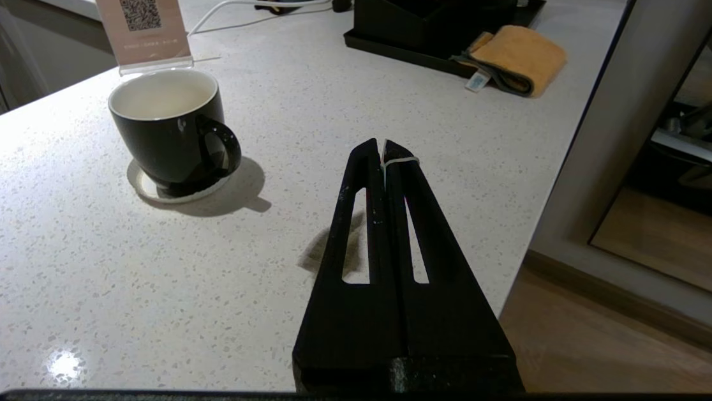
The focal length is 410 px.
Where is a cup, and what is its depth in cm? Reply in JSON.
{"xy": [181, 141], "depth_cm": 34.8}
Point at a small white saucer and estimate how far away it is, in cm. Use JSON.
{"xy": [144, 186], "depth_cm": 40.7}
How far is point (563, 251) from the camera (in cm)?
122.5
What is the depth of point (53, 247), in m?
0.350
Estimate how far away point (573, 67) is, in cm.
60.3
